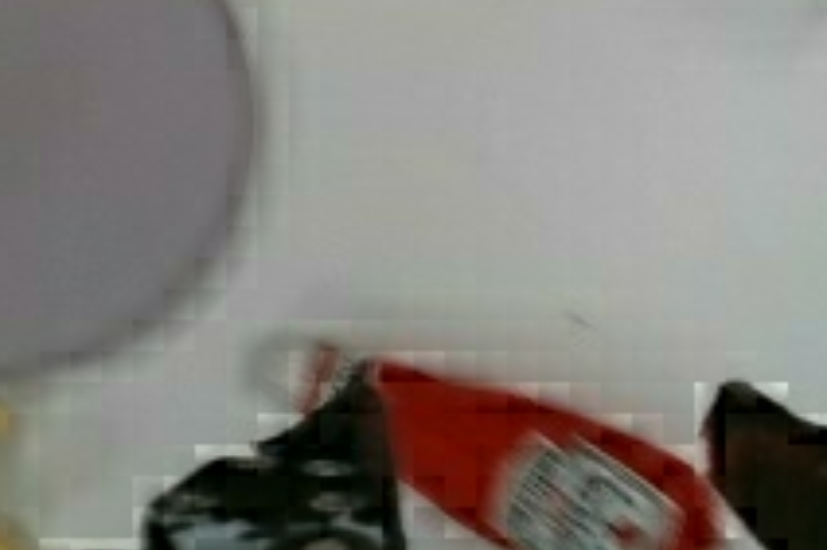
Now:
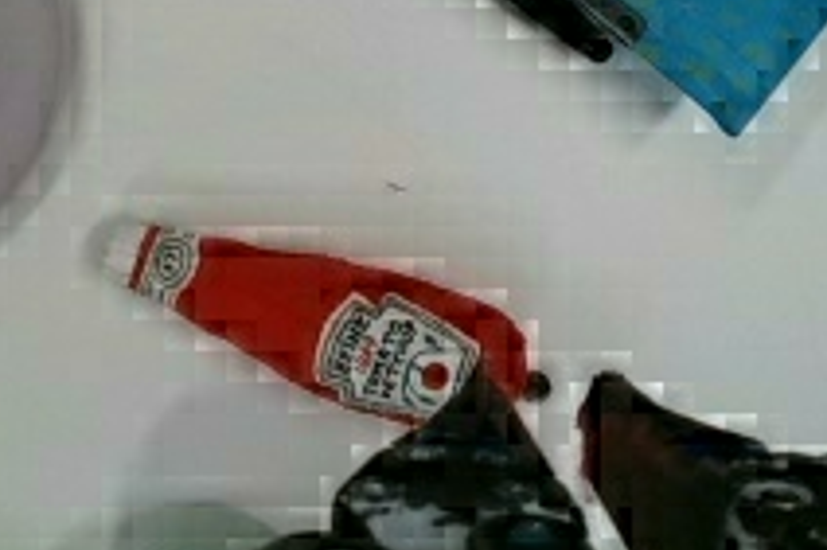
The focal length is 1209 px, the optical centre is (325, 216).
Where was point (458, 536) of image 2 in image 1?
on the gripper
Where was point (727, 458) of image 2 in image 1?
on the gripper
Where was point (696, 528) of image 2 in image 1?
on the gripper
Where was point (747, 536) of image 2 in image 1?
on the gripper
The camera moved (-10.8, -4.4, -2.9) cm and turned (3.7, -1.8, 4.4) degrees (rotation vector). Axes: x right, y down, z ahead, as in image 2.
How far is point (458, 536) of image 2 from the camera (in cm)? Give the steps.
Match in image 1: it moves with the camera, so can't triangulate
Depth ≈ 11.9 cm
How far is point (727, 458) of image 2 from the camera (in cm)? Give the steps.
Match in image 1: it moves with the camera, so can't triangulate
Depth ≈ 13.8 cm
